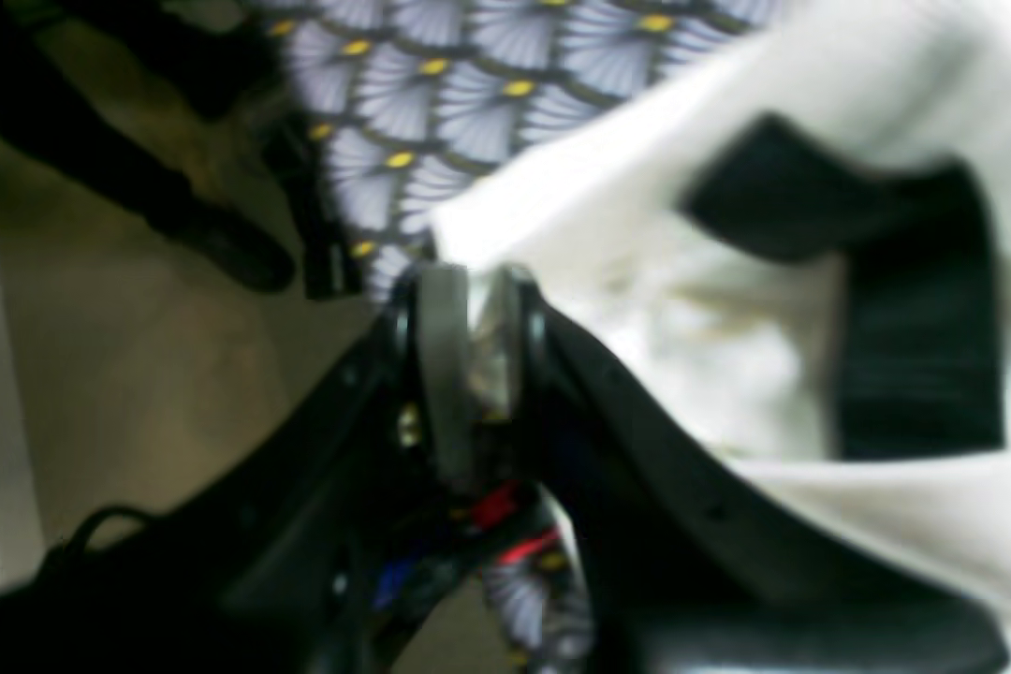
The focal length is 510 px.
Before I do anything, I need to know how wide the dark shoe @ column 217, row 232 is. 0.102 m
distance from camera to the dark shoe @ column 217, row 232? 0.963 m
